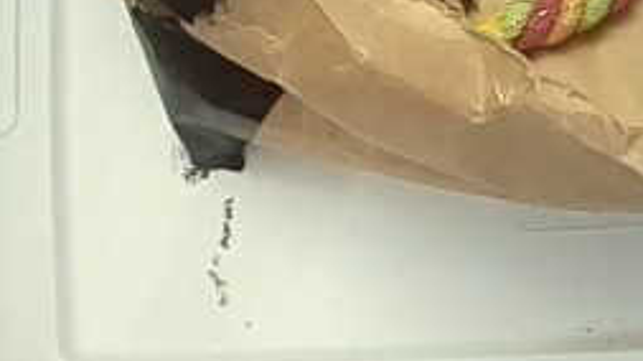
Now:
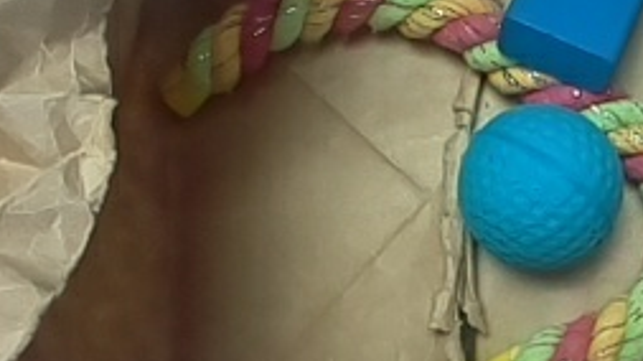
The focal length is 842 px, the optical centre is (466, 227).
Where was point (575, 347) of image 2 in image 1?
[550, 1]
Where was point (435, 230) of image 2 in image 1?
out of view
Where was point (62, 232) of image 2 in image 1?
out of view
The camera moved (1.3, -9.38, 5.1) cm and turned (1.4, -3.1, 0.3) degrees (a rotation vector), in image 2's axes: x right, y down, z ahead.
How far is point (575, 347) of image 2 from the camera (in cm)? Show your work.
In image 1: (550, 1)
Lens distortion: small
With the camera's turn undone = (550, 1) rotated by (-1.4, 3.1, -0.3) degrees = (594, 21)
Disparity in y = 21 − 347 = -326 px
Pixels from centre = 21 − 227 = -206 px
Depth = (focal length × move down − pixels from centre × move ahead) ÷ disparity = (842 × (-9.38) − (-206) × 5.1) ÷ (-326) = (-7897.96 − (-1050.6)) ÷ (-326) = -6847.36 ÷ (-326) = 21.0 cm
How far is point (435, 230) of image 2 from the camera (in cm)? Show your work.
In image 1: out of view, so can't triangulate
Depth by eye ≈ 23.0 cm
